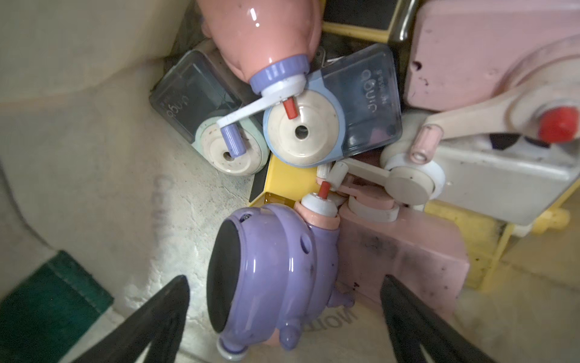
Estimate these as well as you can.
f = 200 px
> Could you work out how far sideways the hand needs to shift to line up with the purple sharpener near (272, 269)? Tell me briefly.
Close to 0.3 in to the left.
> What is the distance between the camera and the purple sharpener near (272, 269)? Tell me briefly.
4.1 in or so.
